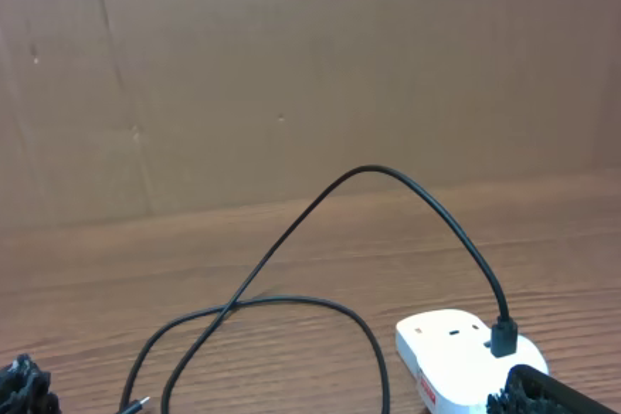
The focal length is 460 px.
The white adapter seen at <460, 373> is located 199 mm from the end effector's fingertips.
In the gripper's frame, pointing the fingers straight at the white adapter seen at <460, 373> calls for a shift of 100 mm to the right and 116 mm down.
